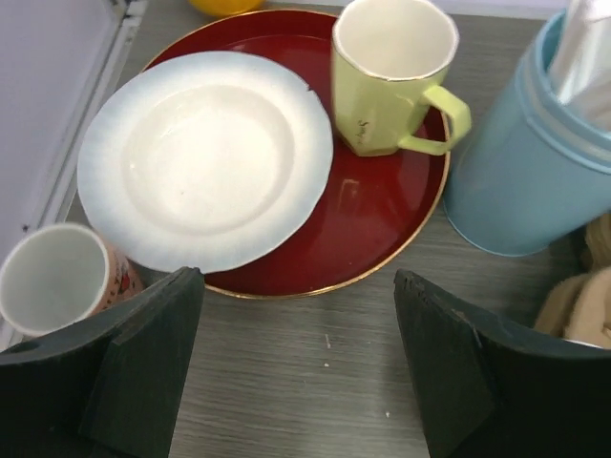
Looking at this photo, what's the depth of the point at 18,161? approx. 358 millimetres
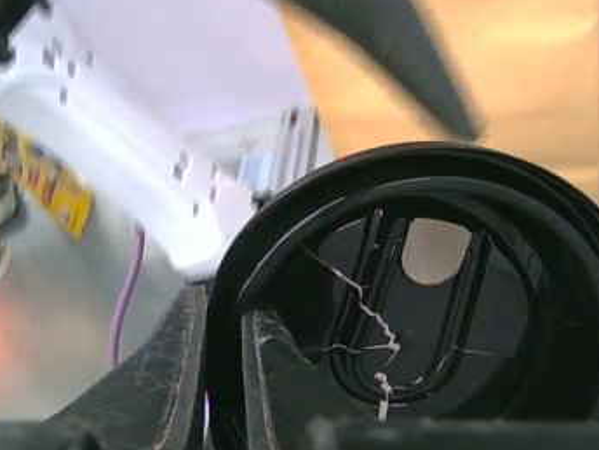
Looking at this photo, what's the depth of the point at 382,192? approx. 136 millimetres
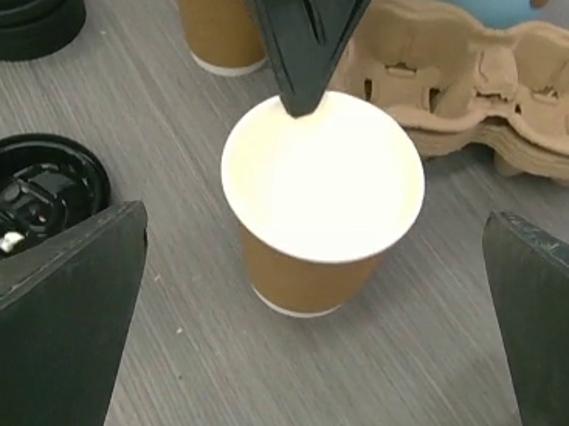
Looking at this photo, what's the depth of the point at 431,169? approx. 416 millimetres
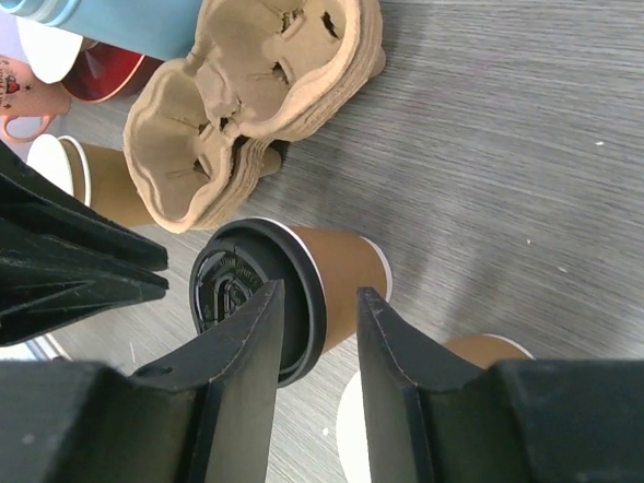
Looking at this photo, what's the depth of the point at 304,305? approx. 200 millimetres
